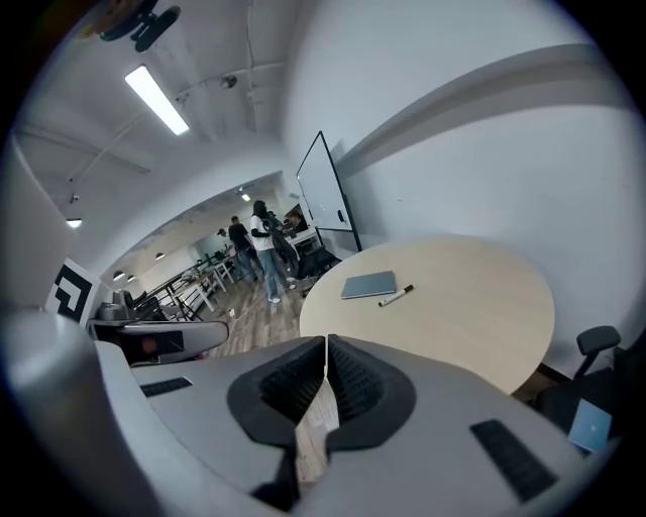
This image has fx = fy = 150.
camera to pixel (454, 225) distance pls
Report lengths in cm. 77.8
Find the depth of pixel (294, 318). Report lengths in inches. 74.7
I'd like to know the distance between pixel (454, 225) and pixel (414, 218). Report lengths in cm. 33.0
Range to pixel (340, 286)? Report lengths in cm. 73.5
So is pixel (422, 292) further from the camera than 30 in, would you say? no
